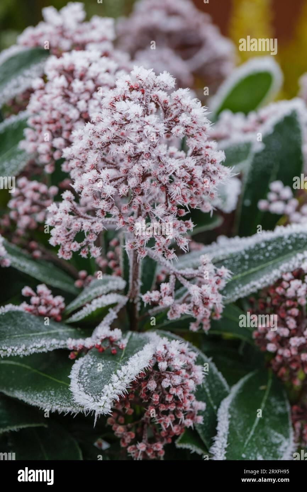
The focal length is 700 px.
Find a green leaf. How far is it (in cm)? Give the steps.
Position in the image: (270, 171)
Edges: (243, 234), (294, 104)
Size in pixels = √((294 - 243)² + (234 - 104)²) = 140 px
True size ≈ 6.4 cm
Distance from the camera = focal length × true size / size in pixels = 700 × 6.4 / 140 = 32.0 cm
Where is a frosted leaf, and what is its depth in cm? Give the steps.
Position in the image: (206, 392)
Edges: (190, 343), (209, 446)
Size in pixels = √((209 - 190)² + (446 - 343)²) = 105 px
True size ≈ 4.0 cm
Distance from the camera = focal length × true size / size in pixels = 700 × 4.0 / 105 = 26.7 cm
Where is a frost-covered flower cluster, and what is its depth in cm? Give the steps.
Position in the image: (139, 166)
Edges: (68, 257), (188, 93)
Size in pixels = √((188 - 68)² + (257 - 93)²) = 203 px
True size ≈ 6.7 cm
Distance from the camera = focal length × true size / size in pixels = 700 × 6.7 / 203 = 23.1 cm
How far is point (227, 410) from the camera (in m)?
0.26
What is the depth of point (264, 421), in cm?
26.6
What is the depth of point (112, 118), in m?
0.23
